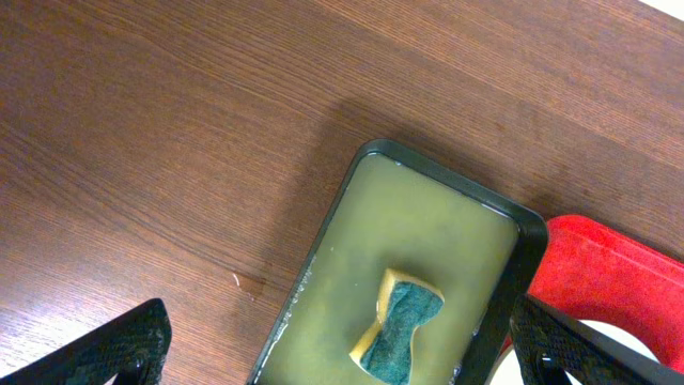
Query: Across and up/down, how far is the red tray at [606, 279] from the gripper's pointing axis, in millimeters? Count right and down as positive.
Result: (265, 157)
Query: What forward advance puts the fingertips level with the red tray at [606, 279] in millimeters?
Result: 202
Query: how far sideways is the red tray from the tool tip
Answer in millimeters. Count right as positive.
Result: 265
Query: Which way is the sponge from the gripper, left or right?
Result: right
